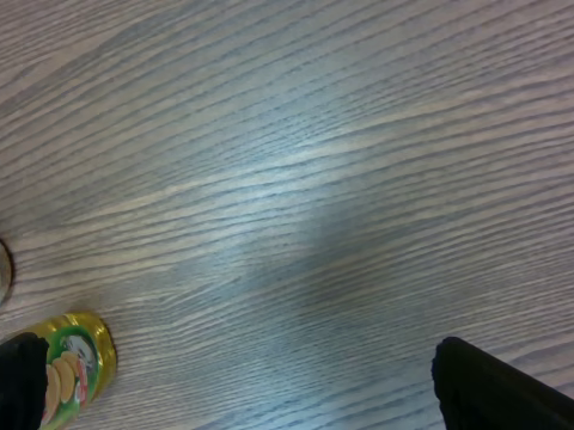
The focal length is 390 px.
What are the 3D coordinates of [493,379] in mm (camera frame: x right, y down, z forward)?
(39, 31, 78)

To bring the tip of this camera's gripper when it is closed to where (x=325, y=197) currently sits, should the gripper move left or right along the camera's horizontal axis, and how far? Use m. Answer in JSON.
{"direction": "right", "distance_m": 0.035}

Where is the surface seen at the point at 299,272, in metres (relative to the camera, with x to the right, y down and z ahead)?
(0.008, 0.039, 0.262)

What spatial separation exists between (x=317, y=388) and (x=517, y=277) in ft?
0.479

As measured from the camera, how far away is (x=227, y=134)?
0.263 m

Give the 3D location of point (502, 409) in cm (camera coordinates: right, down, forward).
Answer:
(3.9, 3.6, 7.5)

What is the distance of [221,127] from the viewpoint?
26.3 cm

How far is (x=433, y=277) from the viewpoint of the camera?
0.851 feet

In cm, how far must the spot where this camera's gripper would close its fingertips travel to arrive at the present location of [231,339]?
18.1

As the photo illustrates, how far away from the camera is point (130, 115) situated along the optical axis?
0.265 metres

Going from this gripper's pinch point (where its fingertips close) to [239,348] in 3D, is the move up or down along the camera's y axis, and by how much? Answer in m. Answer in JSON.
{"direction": "down", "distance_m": 0.057}

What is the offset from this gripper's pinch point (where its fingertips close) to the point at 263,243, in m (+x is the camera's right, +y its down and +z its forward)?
(-0.007, -0.015, 0.169)

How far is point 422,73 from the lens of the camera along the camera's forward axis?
257 millimetres

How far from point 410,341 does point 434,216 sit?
3.23 inches

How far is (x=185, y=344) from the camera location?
26.6 cm

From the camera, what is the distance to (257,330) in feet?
0.867

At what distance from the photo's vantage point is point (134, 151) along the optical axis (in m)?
0.265

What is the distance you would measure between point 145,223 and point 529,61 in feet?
0.887

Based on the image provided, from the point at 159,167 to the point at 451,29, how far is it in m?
0.212

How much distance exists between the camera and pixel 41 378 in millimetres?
88

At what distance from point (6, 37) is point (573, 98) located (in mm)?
389
